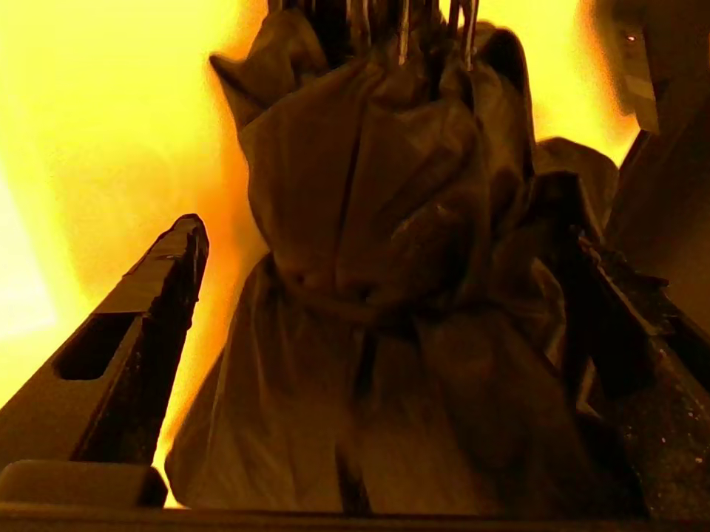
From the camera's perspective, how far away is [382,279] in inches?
3.72

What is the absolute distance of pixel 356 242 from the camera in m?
0.092

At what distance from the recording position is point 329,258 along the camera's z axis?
0.096 meters

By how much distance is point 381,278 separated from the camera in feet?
0.309
